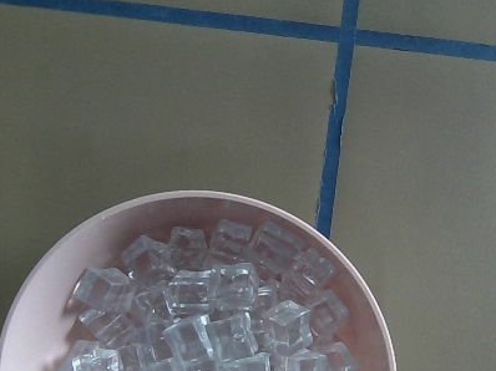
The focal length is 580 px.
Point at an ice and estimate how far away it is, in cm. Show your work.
Position in the image: (105, 289)
Opposite edges: (80, 276), (131, 302)
Size in the image = √((131 − 80)² + (302 − 276)²) = 57 px
Real size ≈ 3.1 cm
Distance from the camera = focal length × real size ÷ size in the image = 580 × 3.1 ÷ 57 = 31.5 cm
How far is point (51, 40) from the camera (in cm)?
37.4
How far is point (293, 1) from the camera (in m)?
0.372
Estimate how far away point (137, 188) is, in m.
0.379
